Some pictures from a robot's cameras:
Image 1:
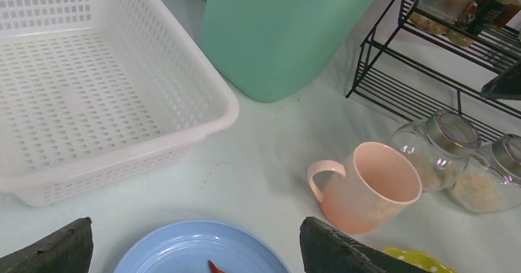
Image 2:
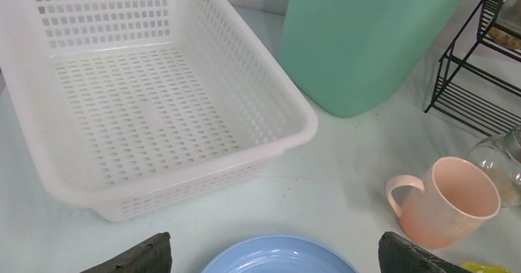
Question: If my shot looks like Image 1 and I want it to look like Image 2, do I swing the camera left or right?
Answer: left

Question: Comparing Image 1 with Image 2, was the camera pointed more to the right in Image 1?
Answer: yes

